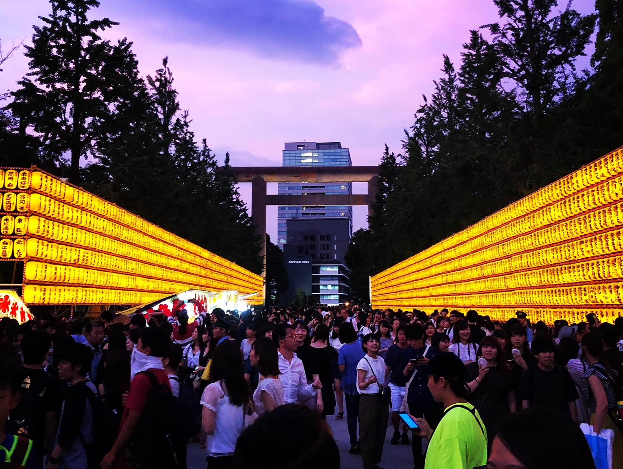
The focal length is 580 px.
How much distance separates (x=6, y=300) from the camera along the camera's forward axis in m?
12.7

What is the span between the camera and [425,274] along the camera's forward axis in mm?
31203

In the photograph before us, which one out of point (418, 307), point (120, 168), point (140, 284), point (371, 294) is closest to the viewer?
point (140, 284)

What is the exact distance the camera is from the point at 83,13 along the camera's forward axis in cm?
2664

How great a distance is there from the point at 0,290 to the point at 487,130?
2062 centimetres

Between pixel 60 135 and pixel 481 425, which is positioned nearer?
pixel 481 425

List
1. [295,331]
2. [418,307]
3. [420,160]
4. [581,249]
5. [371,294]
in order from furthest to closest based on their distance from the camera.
[371,294], [420,160], [418,307], [581,249], [295,331]

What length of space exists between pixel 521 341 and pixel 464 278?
692 inches

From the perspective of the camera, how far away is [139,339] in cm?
553

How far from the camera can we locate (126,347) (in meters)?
7.39

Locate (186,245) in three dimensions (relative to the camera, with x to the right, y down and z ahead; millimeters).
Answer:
(-6386, 552, 29797)

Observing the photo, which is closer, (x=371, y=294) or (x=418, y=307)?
(x=418, y=307)

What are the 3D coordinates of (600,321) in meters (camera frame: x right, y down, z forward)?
(6.34, 1.91, 12.78)

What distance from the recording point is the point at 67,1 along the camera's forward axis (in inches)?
1042

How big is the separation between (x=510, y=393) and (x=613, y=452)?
41.3 inches

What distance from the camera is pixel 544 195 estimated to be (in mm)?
15352

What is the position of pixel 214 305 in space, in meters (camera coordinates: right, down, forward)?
(-4.63, 3.41, 27.86)

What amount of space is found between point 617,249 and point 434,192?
2668cm

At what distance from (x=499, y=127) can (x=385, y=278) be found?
23176 millimetres

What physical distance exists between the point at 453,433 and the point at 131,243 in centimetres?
1972

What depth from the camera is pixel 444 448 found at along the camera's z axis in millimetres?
3127

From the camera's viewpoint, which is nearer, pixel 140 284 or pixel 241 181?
pixel 140 284

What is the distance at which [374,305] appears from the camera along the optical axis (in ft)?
181
